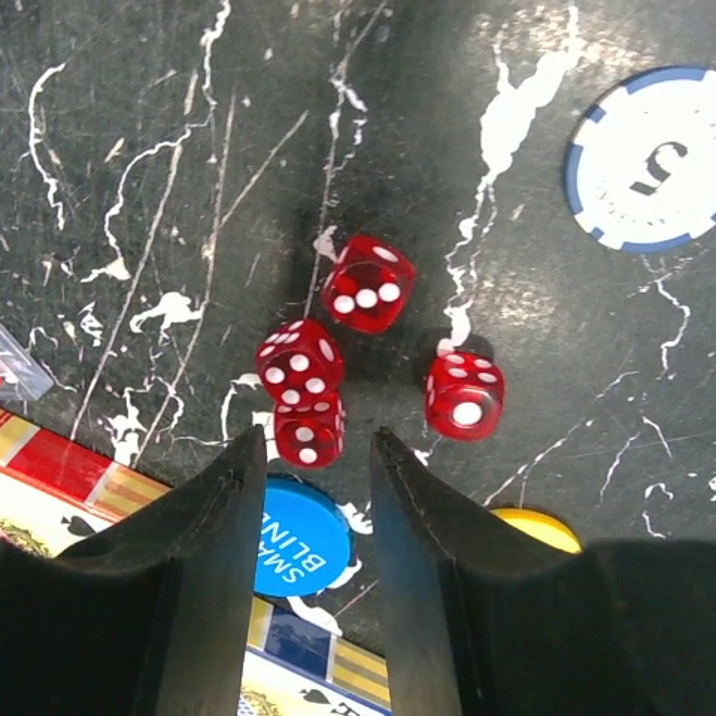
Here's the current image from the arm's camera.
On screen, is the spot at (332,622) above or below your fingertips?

below

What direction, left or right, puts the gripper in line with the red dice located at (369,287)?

right

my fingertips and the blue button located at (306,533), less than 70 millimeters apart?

yes

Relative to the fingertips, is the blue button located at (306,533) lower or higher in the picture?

lower

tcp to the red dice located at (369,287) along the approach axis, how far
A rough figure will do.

2 centimeters

